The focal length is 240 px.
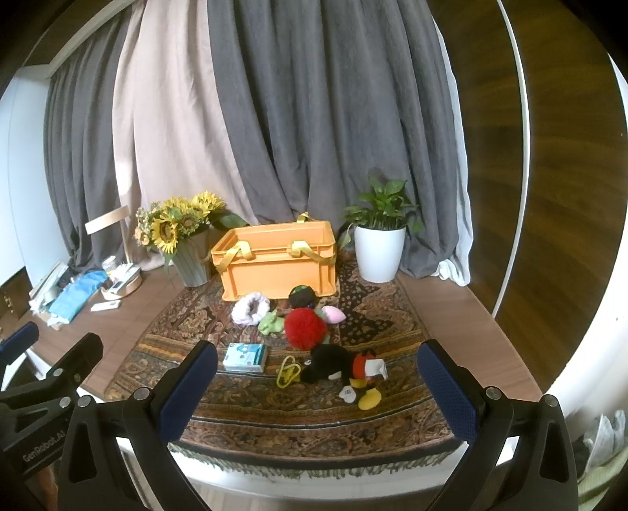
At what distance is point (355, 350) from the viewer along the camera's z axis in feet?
1.415

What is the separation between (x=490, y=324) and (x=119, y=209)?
3.597 ft

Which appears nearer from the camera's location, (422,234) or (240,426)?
(240,426)

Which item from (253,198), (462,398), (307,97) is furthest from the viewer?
(253,198)

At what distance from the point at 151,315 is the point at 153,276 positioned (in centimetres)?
29.4

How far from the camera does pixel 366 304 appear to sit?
56.4 cm

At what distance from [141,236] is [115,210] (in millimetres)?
188

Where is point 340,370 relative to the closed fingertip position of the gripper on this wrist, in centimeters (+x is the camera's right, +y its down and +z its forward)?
(3.5, 11.7, 21.6)

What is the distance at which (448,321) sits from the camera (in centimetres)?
48.3

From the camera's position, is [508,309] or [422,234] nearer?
[508,309]

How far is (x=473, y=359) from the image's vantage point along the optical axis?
0.376m

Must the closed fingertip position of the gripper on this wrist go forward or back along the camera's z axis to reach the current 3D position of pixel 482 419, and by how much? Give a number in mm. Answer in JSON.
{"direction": "back", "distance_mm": 77}

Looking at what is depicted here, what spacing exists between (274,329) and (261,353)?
7.9 centimetres

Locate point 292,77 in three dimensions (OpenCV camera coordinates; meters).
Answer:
(-0.074, -0.571, 0.552)

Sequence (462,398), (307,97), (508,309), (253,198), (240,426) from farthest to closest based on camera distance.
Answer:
(253,198) > (307,97) > (508,309) > (240,426) > (462,398)

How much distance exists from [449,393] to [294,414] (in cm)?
31.2

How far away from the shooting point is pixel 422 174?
1.736ft

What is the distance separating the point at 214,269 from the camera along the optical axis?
747 millimetres

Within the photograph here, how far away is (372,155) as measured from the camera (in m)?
0.603

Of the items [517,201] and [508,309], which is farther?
[508,309]

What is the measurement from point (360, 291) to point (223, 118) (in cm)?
69.4

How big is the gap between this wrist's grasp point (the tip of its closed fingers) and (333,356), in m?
0.255

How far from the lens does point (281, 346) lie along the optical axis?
17.87 inches

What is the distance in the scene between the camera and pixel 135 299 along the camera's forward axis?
0.620m

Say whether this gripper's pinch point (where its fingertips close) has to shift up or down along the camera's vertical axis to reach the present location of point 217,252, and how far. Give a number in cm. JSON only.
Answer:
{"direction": "up", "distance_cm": 7.6}

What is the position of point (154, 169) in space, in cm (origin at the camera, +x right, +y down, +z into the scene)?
(-55.3, -34.0, 63.2)

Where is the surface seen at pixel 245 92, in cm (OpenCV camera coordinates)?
(-20.4, -50.0, 52.8)
